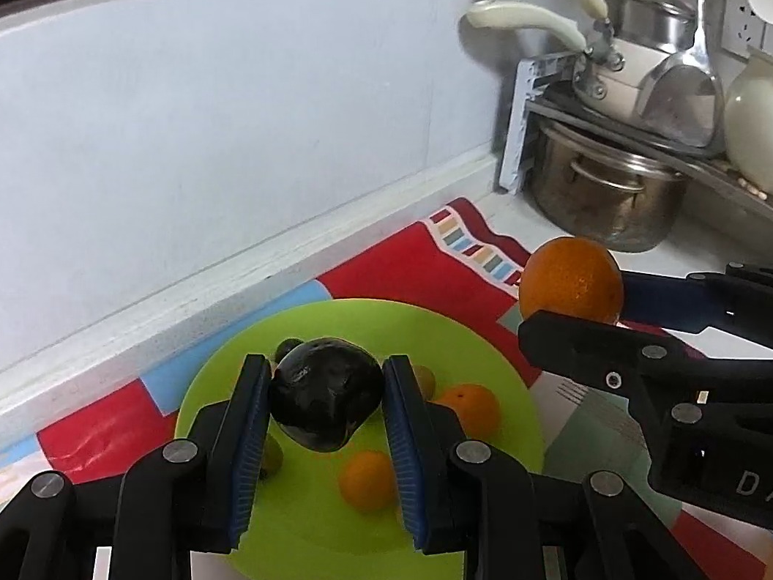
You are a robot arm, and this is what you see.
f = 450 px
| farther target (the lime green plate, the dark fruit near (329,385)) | The lime green plate |
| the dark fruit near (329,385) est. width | 2.5 cm |
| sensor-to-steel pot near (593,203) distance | 40.7 cm |
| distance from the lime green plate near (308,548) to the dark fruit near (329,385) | 15.2 cm |
